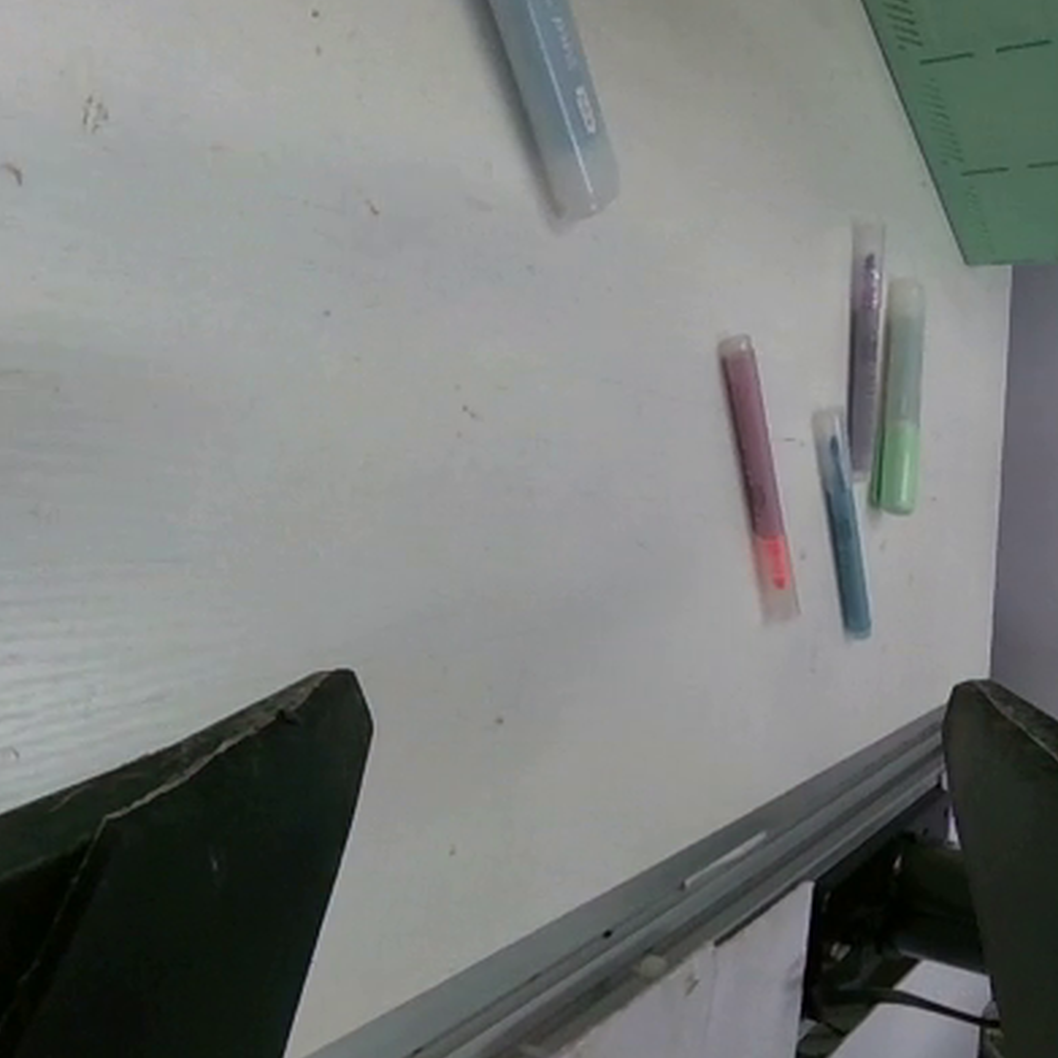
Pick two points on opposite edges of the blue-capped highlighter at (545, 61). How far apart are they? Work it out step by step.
True size: about 2.0 cm
Edges: (513, 72), (582, 49)
Apparent size = sqrt((582 - 513)^2 + (72 - 49)^2) = 73 px
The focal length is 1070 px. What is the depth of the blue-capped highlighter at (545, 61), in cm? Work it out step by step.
Distance = focal length * true size / apparent size = 1070 * 2.0 / 73 = 29.3 cm
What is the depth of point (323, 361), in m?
0.24
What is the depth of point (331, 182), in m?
0.23
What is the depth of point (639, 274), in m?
0.34
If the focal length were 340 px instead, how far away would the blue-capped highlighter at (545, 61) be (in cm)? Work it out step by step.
Distance = focal length * true size / apparent size = 340 * 2.0 / 73 = 9.3 cm
